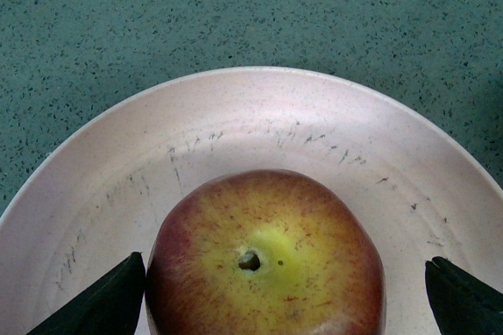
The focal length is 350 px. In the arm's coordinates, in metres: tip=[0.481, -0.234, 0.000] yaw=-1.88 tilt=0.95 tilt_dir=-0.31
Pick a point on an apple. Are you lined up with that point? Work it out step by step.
Apple: pixel (265, 288)
Spot straight below the gripper: (280, 267)
Error right in the image ~ -0.005 m
Error up in the image ~ -0.009 m
Image right, in the arm's axes = (cos(yaw), sin(yaw)) = (cos(-1.88), sin(-1.88)) = (-0.304, -0.953)
Image up, in the arm's axes = (-sin(yaw), cos(yaw)) = (0.953, -0.304)
Move = error right * image right + error up * image up = -0.005 * (-0.304, -0.953) + (-0.009) * (0.953, -0.304) = (-0.007, 0.008) m
Goal = tip + move = (0.481, -0.234) + (-0.007, 0.008) = (0.474, -0.226) m
Length of the move = sqrt((-0.007)**2 + 0.008**2) = 0.011 m
Lined up (within 0.02 m)? 0.011 < 0.02, so yes
